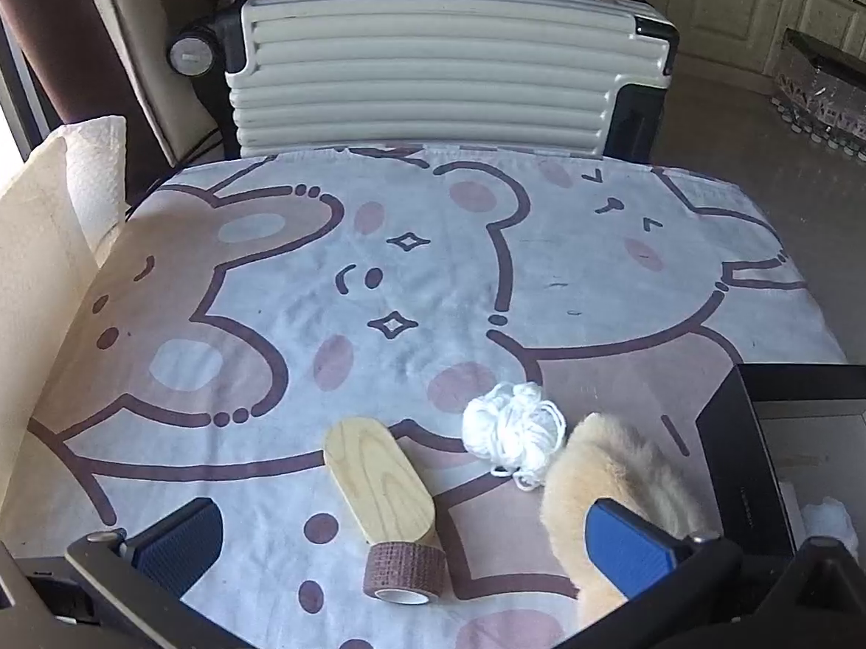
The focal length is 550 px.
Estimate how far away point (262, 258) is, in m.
0.48
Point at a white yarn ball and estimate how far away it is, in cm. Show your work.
Location: (511, 426)
Opposite edges: (490, 469), (537, 385)
Apparent size = √((537 − 490)² + (469 − 385)²) = 96 px
Real size ≈ 6.0 cm
Depth = focal length × real size / apparent size = 550 × 6.0 / 96 = 34.4 cm
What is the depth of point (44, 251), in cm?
38.7
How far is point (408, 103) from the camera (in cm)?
53.5
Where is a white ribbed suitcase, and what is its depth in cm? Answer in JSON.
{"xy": [442, 66], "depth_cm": 50.0}
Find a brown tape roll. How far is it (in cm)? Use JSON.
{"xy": [405, 570], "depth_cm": 27.0}
